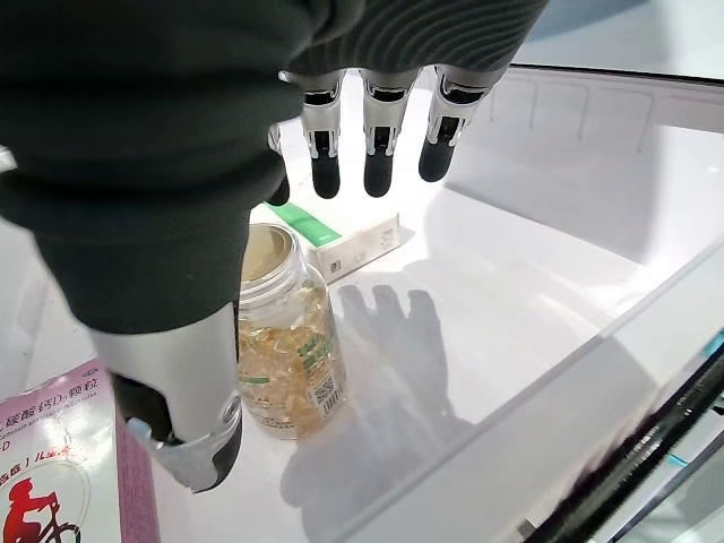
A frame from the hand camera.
<question>Point (112,113) is how far from the camera?</question>
<answer>4.2cm</answer>
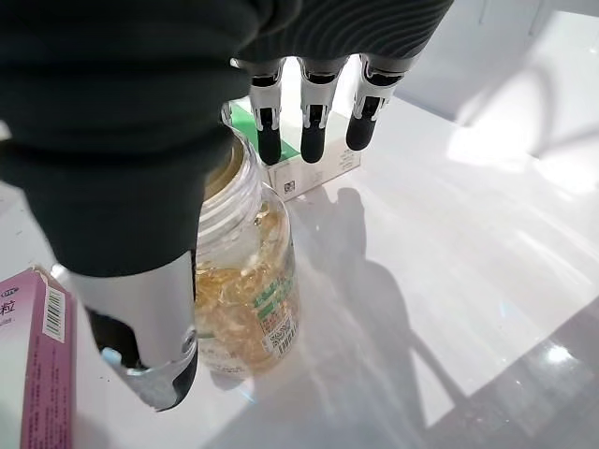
<question>Point (313,77) is how far from the camera?</question>
<answer>12.4cm</answer>
